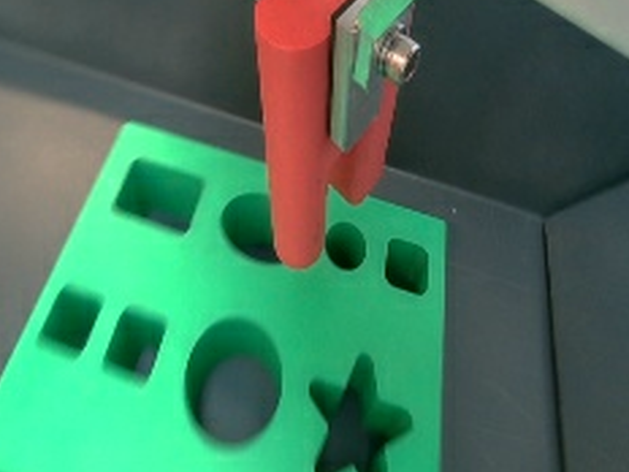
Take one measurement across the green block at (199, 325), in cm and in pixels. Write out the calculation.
Physical size ≈ 23.7 cm
Edges: (28, 325), (443, 325)
Size in pixels = 443 − 28 = 415 px
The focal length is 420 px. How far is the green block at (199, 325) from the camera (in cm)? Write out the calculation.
Depth = focal length × physical size / size in pixels = 420 × 23.7 / 415 = 24.0 cm
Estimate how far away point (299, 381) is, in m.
0.231
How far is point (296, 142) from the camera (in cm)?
13.0
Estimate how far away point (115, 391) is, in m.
0.222
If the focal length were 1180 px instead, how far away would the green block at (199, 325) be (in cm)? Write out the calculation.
Depth = focal length × physical size / size in pixels = 1180 × 23.7 / 415 = 67.4 cm
